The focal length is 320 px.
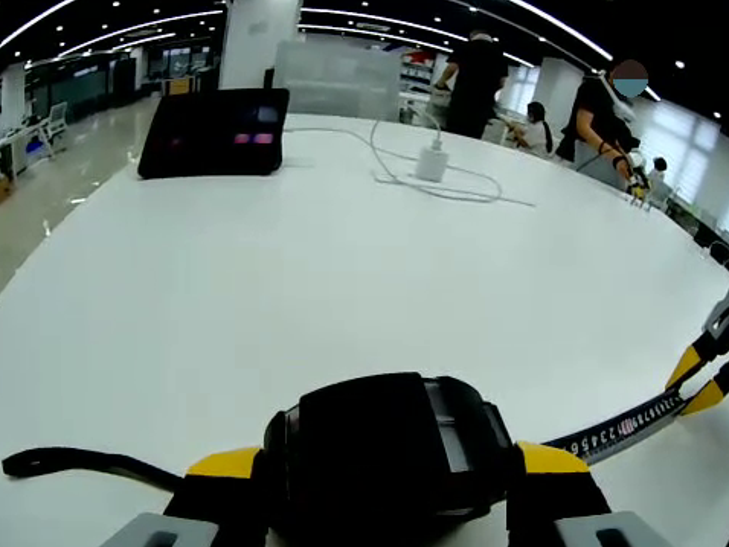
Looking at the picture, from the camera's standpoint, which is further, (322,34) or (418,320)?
(322,34)

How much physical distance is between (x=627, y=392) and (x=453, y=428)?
23.8 cm

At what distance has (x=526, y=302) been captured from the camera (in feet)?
0.912

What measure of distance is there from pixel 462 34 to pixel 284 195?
6.750m

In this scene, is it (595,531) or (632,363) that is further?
(632,363)

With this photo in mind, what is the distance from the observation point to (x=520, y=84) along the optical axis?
5.337 meters

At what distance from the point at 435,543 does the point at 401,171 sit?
0.527 meters

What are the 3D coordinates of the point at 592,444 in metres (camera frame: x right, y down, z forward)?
(0.142, 0.106, 0.144)

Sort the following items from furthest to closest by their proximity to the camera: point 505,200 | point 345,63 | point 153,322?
point 345,63 → point 505,200 → point 153,322

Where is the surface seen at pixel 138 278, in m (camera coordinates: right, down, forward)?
(-0.201, -0.001, 0.234)

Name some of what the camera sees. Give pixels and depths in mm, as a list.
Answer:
- tape measure case (383,456): 70 mm

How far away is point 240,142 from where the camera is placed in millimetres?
425

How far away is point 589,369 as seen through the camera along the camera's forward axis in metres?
0.213

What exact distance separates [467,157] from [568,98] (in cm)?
608.3

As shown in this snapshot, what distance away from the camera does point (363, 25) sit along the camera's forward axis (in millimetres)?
5055

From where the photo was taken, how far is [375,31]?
5134mm

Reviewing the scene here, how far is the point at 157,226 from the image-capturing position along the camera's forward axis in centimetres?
30.4

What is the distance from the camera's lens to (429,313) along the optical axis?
24.8cm
